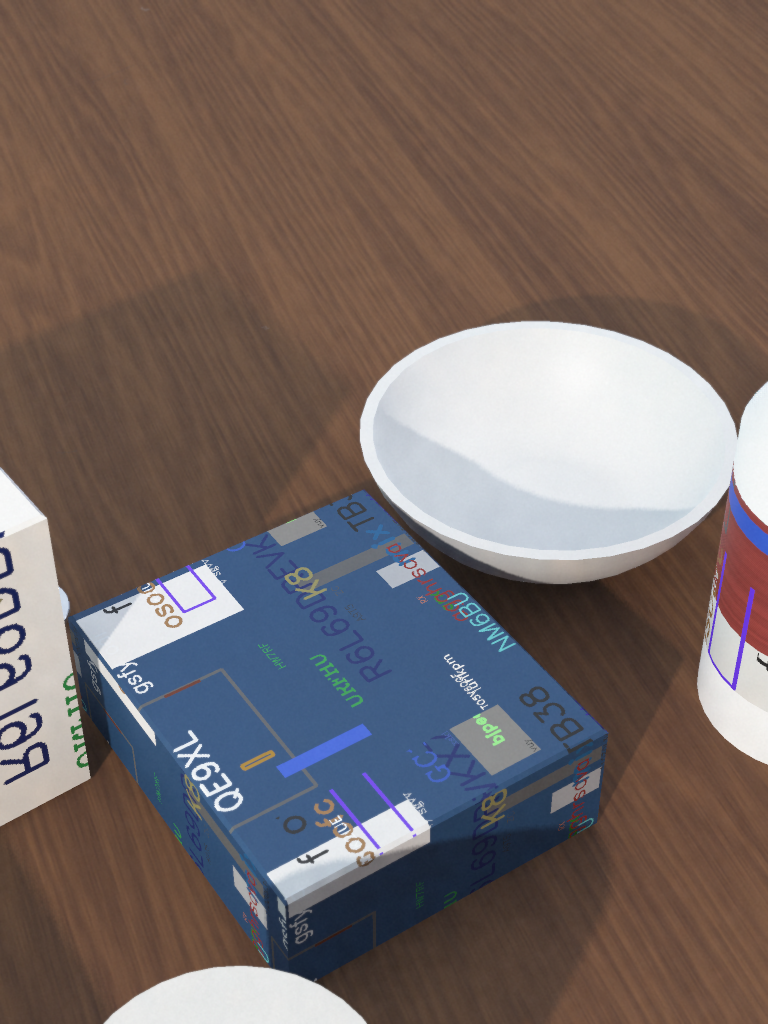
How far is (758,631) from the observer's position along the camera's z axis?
1.157ft

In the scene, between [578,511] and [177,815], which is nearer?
[177,815]

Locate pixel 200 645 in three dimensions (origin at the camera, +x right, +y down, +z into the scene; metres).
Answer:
(-0.037, 0.027, 0.358)

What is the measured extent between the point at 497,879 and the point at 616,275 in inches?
8.48

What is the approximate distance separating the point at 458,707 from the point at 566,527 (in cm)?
8.8

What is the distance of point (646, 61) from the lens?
1.983ft

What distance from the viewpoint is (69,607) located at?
1.327 ft

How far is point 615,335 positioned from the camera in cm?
44.1

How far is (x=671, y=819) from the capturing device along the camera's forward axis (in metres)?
0.361

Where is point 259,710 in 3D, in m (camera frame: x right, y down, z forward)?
(-0.024, 0.038, 0.345)

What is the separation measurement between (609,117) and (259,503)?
21.6cm

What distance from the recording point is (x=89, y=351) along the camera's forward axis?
481mm

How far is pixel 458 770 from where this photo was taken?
333 mm

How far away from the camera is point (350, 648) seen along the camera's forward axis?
1.172 ft

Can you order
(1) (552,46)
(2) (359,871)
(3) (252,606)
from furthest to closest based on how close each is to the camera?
(1) (552,46) > (3) (252,606) > (2) (359,871)

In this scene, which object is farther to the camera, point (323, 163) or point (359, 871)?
point (323, 163)

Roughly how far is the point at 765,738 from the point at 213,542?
0.452ft

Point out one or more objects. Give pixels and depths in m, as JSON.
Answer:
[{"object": "box", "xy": [336, 732], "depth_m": 0.340}]
